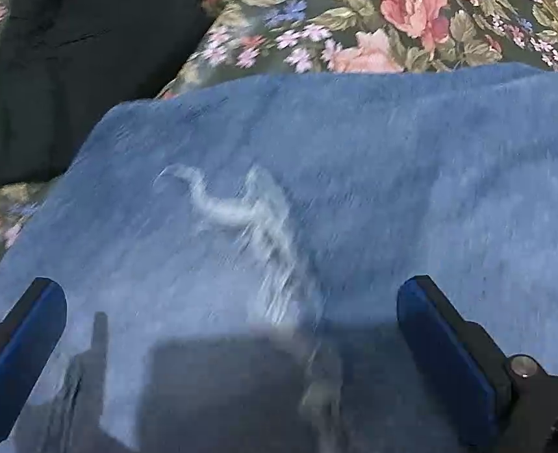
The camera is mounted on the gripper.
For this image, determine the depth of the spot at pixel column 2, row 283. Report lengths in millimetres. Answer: 167 mm
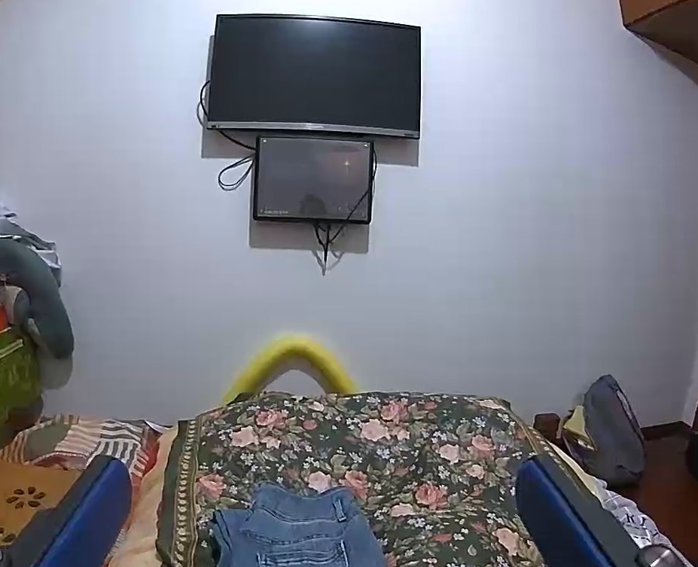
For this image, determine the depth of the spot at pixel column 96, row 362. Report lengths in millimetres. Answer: 1553 mm
